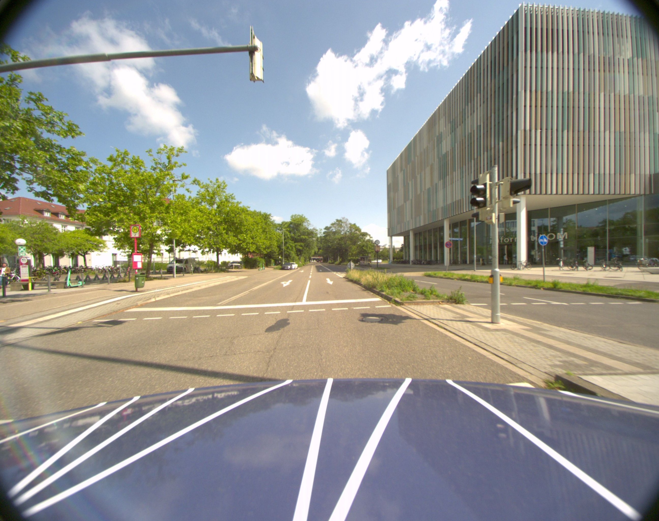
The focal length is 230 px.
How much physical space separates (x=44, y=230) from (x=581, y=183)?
184 ft

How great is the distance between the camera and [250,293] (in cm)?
1309

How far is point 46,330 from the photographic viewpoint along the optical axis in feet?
20.8

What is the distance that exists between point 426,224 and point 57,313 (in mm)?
48066

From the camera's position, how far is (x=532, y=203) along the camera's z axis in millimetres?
28269

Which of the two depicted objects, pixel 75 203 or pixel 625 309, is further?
pixel 75 203

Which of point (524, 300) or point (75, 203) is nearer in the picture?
point (524, 300)

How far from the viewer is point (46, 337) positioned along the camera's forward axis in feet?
19.3

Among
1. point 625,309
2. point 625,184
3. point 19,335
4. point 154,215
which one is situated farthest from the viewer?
point 625,184

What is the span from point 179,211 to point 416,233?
55.3 metres

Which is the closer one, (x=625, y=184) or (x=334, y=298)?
(x=334, y=298)

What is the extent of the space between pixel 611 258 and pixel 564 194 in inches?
437

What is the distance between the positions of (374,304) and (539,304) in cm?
608

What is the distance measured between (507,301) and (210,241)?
94.9ft

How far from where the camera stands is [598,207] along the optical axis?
103ft

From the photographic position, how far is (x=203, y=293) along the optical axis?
1264 cm

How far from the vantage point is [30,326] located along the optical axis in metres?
6.57

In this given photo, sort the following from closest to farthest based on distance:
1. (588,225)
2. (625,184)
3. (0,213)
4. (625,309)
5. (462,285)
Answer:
(625,309) < (0,213) < (462,285) < (625,184) < (588,225)

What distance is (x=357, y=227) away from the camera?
79.8 meters

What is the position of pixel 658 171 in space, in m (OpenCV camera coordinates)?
(36.19, -10.16, 25.60)

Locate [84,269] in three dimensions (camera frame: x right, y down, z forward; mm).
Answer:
(-34190, 815, 32174)

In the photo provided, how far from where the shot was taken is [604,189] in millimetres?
25321

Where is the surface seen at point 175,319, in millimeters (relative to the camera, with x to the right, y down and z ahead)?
(-4976, 1810, 7418)
